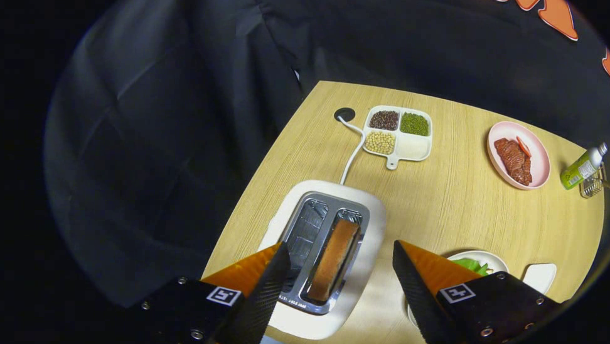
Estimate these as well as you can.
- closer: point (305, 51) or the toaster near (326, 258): the toaster near (326, 258)
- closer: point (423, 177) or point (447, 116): point (423, 177)
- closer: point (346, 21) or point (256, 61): point (346, 21)
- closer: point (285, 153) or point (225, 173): point (285, 153)
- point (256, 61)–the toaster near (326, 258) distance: 815 millimetres
